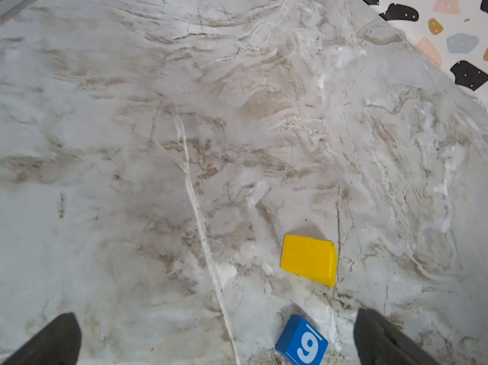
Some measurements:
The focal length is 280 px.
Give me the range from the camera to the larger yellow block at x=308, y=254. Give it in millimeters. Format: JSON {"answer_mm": 240}
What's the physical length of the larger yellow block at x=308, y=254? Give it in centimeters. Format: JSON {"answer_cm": 4.5}
